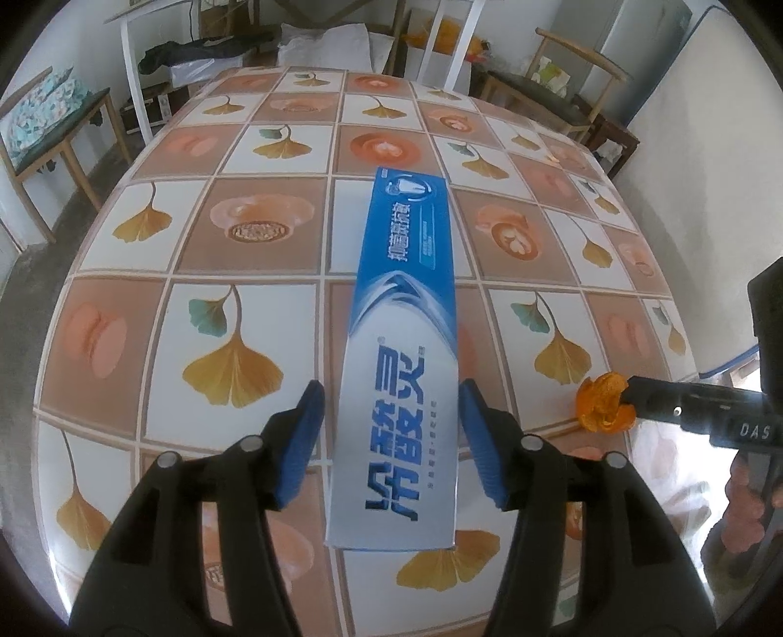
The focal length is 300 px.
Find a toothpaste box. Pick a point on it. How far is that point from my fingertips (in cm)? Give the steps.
Where the fingertips would meet: pixel (392, 391), depth ≈ 13.1 cm
Toothpaste box: pixel (402, 353), depth ≈ 11.5 cm
Forward = object depth − fingertip depth = 11.5 − 13.1 = -1.6 cm
Right of the fingertips ≈ 0.4 cm
Down from the fingertips ≈ -1.9 cm
Straight-line distance = √(forward² + right² + down²) = √((-1.6)² + 0.4² + (-1.9)²) = 2.5 cm
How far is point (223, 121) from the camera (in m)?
0.235
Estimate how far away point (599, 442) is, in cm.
14.5
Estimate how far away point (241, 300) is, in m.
0.149
